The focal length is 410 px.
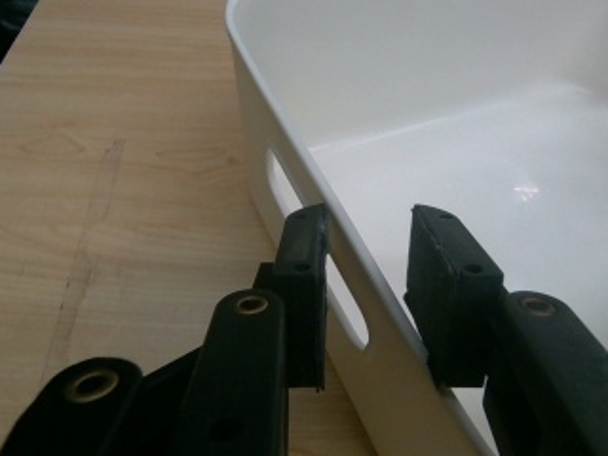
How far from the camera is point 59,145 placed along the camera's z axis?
0.232 metres

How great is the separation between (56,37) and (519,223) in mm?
317

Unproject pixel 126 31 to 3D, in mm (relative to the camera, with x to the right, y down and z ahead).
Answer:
(-123, -137, 295)

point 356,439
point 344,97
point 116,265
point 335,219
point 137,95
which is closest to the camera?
point 335,219

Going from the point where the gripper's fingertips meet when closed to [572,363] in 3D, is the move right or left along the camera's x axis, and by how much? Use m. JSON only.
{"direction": "right", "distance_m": 0.020}

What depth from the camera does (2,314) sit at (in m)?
0.178

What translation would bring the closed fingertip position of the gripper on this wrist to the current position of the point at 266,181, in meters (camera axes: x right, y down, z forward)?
(-0.033, -0.028, 0.068)

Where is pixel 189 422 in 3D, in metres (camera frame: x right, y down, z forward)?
(-0.014, 0.023, 0.050)

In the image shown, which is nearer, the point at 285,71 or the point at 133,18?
the point at 285,71

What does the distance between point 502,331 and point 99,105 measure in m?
0.257

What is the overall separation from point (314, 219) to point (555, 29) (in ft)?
0.822

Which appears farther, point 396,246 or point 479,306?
point 396,246

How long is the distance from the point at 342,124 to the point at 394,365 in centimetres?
16.5

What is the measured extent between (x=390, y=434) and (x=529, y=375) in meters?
0.067

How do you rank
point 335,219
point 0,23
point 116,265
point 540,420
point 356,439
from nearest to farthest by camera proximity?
point 540,420
point 335,219
point 356,439
point 116,265
point 0,23

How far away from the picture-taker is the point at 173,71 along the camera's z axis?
27.4 centimetres

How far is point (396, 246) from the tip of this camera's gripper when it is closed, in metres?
0.093

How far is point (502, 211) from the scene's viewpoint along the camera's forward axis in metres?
0.219

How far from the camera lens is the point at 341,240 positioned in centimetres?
10.1

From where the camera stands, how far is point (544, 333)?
0.198 ft

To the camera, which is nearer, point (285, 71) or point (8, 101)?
point (285, 71)

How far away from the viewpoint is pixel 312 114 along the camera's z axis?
8.66 inches

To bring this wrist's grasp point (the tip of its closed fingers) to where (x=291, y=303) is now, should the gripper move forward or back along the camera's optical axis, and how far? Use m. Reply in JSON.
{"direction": "back", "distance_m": 0.036}

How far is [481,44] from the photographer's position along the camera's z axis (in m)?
0.233

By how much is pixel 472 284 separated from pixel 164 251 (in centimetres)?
15.8

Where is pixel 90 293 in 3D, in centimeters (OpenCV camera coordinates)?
(-9.2, 2.8, 18.4)

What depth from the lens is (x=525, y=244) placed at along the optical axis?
20.8cm
